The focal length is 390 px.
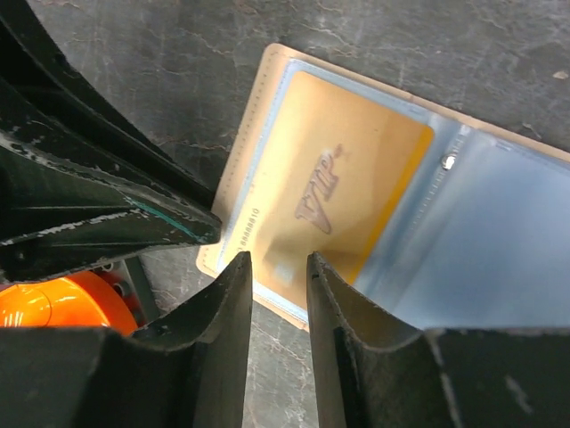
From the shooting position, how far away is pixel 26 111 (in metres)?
0.108

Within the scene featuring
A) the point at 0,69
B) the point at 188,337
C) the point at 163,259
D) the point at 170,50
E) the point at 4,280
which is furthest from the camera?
the point at 163,259

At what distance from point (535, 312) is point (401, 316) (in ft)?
0.138

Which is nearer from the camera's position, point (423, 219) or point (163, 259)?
point (423, 219)

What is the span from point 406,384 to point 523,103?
0.384ft

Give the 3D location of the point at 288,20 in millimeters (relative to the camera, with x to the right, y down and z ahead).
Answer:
(1, -77, 152)

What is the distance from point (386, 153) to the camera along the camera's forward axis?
0.443 ft

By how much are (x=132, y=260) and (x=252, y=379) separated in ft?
0.285

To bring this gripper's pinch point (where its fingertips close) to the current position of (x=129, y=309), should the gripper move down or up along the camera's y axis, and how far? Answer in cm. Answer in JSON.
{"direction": "down", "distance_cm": 3.2}

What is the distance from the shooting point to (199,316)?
3.35 inches

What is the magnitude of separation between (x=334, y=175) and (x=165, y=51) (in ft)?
0.340

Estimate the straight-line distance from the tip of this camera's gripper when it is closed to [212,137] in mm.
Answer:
66

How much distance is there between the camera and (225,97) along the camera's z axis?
16.9 cm

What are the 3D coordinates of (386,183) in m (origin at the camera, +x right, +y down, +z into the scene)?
(0.036, -0.011, 0.136)

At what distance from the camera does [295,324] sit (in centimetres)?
16.7

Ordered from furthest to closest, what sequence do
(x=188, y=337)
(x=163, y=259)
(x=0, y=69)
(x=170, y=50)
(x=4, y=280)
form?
(x=163, y=259) → (x=170, y=50) → (x=4, y=280) → (x=0, y=69) → (x=188, y=337)

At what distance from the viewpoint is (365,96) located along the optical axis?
135 mm

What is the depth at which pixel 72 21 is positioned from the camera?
0.203 metres

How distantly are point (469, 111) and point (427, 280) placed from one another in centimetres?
5.9

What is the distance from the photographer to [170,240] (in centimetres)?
15.7

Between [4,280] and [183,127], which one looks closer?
[4,280]

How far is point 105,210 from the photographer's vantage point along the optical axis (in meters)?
0.138

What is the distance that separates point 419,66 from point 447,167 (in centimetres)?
3.7

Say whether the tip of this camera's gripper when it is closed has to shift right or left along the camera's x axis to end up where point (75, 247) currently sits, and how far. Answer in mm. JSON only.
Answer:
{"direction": "left", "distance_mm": 80}

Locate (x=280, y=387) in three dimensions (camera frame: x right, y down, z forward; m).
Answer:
(-0.002, 0.081, 0.179)

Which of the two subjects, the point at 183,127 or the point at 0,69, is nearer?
the point at 0,69

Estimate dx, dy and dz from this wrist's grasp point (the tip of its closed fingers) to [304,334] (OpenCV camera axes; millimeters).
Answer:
(11, 36, 20)
